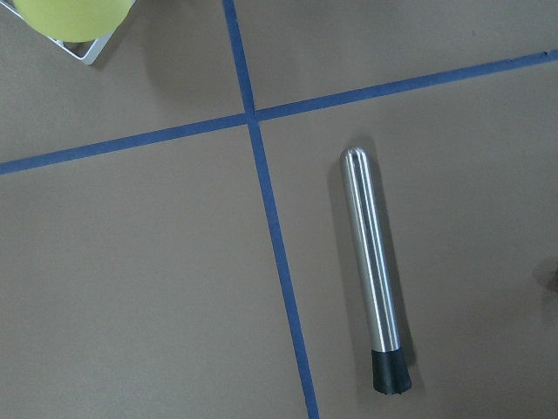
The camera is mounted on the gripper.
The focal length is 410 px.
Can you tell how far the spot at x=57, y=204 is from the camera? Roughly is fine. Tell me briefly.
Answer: From the viewpoint of this photo, the spot at x=57, y=204 is 14 in away.
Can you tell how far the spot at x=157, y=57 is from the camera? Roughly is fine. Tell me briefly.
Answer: From the viewpoint of this photo, the spot at x=157, y=57 is 14 in away.
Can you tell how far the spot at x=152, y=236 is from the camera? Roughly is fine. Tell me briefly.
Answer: From the viewpoint of this photo, the spot at x=152, y=236 is 14 in away.
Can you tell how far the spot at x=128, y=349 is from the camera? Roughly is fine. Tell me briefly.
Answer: From the viewpoint of this photo, the spot at x=128, y=349 is 14 in away.
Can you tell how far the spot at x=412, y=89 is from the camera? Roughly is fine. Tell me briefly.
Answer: From the viewpoint of this photo, the spot at x=412, y=89 is 14 in away.
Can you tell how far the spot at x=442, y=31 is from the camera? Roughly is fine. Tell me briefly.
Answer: From the viewpoint of this photo, the spot at x=442, y=31 is 14 in away.
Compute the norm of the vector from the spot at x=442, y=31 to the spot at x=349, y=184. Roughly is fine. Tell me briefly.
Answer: The estimated distance from the spot at x=349, y=184 to the spot at x=442, y=31 is 6 in.
